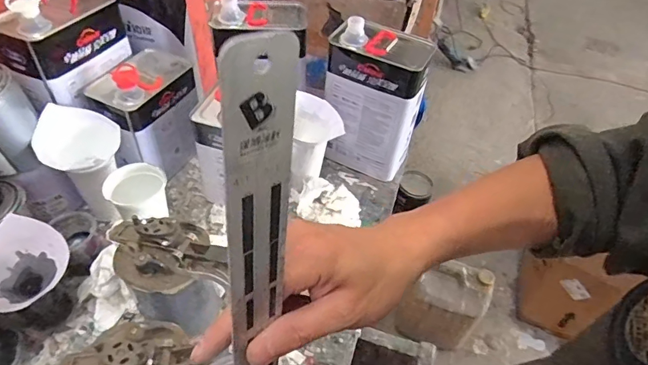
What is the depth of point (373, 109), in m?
0.772
